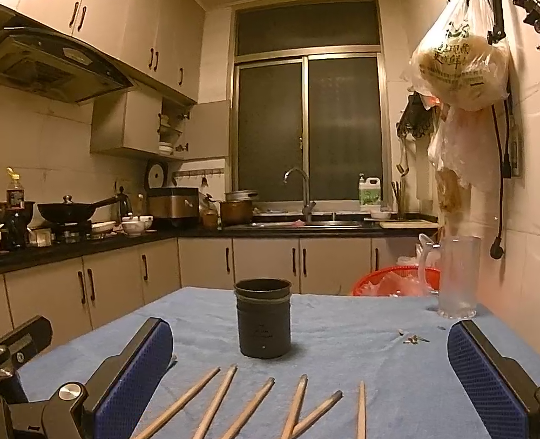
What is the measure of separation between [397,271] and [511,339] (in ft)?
2.23

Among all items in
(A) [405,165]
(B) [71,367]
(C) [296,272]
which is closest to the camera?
(B) [71,367]

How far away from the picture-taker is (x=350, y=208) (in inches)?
86.69

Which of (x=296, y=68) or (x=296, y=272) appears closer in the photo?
(x=296, y=272)

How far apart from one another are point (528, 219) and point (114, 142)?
6.406 ft

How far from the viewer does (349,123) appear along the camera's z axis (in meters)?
2.22

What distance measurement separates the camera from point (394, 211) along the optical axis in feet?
6.68

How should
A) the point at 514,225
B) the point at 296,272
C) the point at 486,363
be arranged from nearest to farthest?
the point at 486,363 < the point at 514,225 < the point at 296,272

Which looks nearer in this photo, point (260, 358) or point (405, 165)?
point (260, 358)

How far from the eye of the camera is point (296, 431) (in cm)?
26.6

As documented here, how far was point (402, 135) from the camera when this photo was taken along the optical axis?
1957 mm

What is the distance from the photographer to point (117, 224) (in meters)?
1.77

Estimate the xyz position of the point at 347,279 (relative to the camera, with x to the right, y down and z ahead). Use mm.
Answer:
(390, 306, 1632)

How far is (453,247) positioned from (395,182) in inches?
62.59

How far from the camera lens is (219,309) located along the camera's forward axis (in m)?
0.65

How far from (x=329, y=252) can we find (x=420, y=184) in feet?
2.28

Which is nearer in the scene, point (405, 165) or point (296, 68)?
point (405, 165)

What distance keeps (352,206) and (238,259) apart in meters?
0.90

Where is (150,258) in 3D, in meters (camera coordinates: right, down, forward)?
(-0.622, 0.195, 1.633)

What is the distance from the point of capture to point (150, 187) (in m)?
2.24

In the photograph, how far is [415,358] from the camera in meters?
0.40

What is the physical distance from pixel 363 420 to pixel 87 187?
78.62 inches

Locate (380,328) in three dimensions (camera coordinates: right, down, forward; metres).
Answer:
(0.185, 0.186, 0.519)
